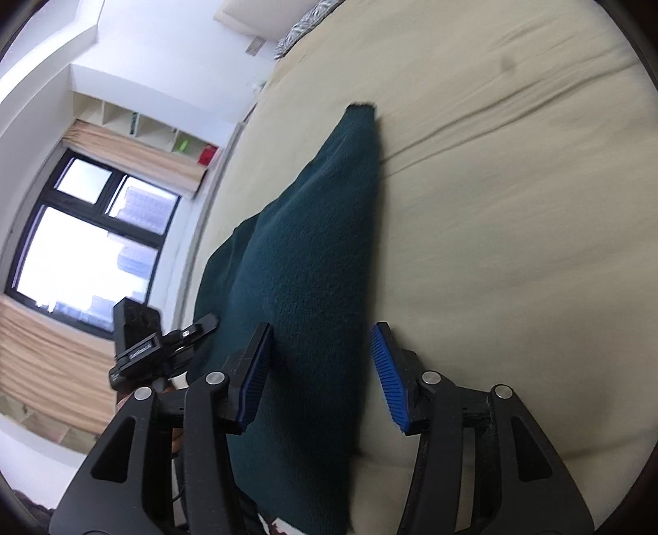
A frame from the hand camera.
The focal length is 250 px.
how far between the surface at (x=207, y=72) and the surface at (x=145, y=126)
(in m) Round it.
~0.9 meters.

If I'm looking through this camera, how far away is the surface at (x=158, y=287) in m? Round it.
~2.0 meters.

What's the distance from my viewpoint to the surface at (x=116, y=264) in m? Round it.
~1.8 meters.

